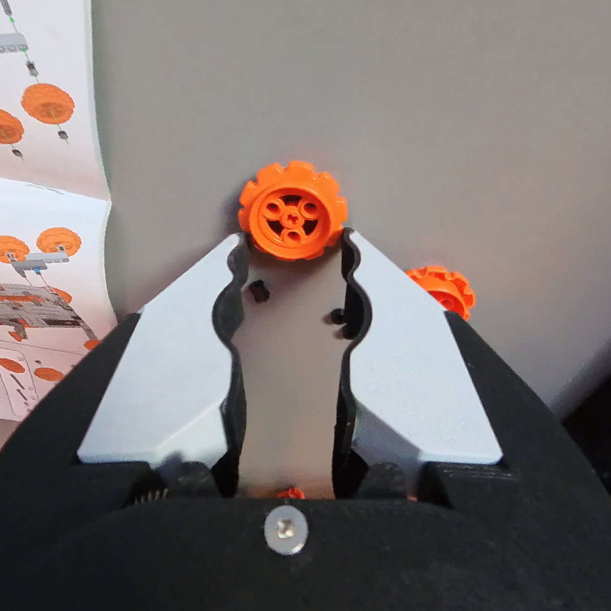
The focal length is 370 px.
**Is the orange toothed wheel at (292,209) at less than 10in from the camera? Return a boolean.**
true

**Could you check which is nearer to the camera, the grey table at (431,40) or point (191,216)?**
the grey table at (431,40)

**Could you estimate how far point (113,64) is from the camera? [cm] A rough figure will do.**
11cm

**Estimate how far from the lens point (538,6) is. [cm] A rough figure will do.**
10cm

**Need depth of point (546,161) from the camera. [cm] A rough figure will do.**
13cm

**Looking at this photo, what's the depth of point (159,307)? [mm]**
95mm

